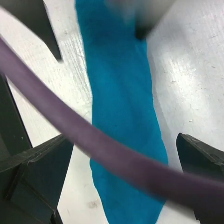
depth at the spot at pixel (179, 155) ... 0.142 m.
closest to lens, the spot at pixel (102, 70) or the spot at pixel (78, 172) ... The spot at pixel (102, 70).
the spot at pixel (47, 207) vs the spot at pixel (64, 161) nearer ... The spot at pixel (47, 207).
